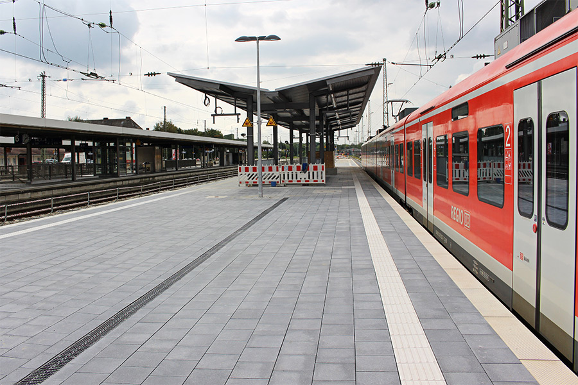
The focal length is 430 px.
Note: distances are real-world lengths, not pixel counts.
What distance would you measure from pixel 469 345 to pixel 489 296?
4.59 feet

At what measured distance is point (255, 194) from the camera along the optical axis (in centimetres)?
1931

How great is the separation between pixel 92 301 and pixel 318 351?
124 inches

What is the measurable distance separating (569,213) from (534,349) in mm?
1195

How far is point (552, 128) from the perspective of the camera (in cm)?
356

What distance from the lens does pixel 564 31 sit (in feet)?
11.2

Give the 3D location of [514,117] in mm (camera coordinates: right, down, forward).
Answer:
(2287, -758, 4395)

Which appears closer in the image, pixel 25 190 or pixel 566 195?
pixel 566 195

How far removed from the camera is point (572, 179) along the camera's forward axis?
320 centimetres

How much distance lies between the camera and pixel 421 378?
3.26 meters

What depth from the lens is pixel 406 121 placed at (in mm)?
12891

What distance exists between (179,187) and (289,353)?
25.0 m

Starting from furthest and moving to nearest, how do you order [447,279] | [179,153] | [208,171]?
[179,153]
[208,171]
[447,279]

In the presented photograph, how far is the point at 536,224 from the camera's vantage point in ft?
12.4

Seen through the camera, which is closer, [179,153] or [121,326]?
[121,326]

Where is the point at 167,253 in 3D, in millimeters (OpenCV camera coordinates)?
(-2219, 1124, 7953)

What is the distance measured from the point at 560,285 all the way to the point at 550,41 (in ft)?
6.49

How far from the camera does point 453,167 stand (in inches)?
278

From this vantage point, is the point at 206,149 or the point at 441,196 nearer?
the point at 441,196

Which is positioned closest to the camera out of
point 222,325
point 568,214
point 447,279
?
point 568,214

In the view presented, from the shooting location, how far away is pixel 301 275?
20.6ft

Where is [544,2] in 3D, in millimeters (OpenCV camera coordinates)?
(2974, -2218, 5055)

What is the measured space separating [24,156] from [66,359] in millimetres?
70804
